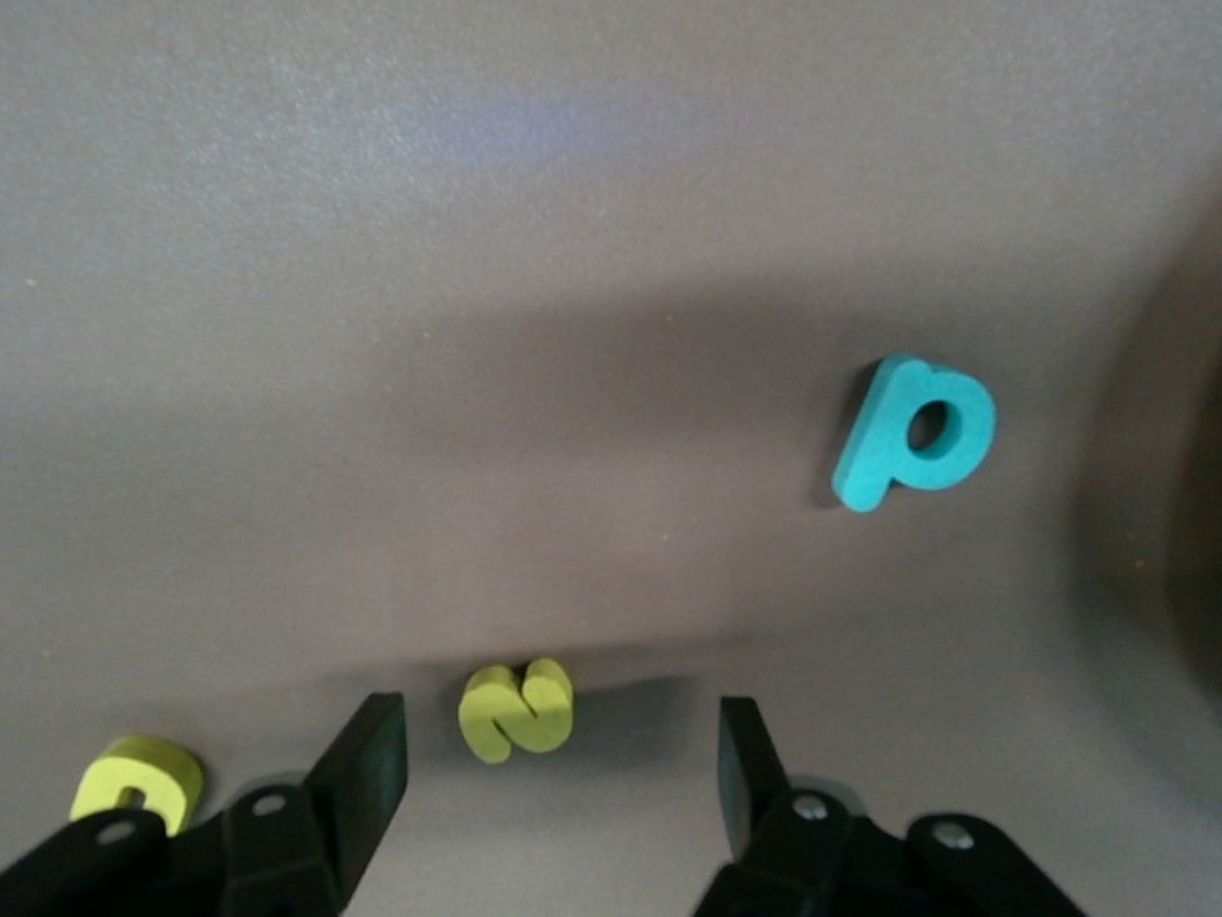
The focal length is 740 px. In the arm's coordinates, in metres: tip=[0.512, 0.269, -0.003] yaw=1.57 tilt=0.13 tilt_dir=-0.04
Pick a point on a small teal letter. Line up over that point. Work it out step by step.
Small teal letter: at (875, 457)
Where the gripper would land: (567, 730)
Offset right in the image ≈ 0.062 m
Offset up in the image ≈ 0.063 m
Image right, in the arm's axes = (cos(yaw), sin(yaw)) = (cos(1.57), sin(1.57)) = (0.001, 1.000)
Image up, in the arm's axes = (-sin(yaw), cos(yaw)) = (-1.000, 0.001)
Move = offset right · image right + offset up · image up = 0.062 · (0.001, 1.000) + 0.063 · (-1.000, 0.001) = (-0.063, 0.062) m
Goal = tip + move = (0.512, 0.269) + (-0.063, 0.062) = (0.449, 0.331) m
Distance to move = √((-0.063)² + 0.062²) = 0.088 m
Lined up before moving (within 0.02 m)? 0.088 ≥ 0.02, so no
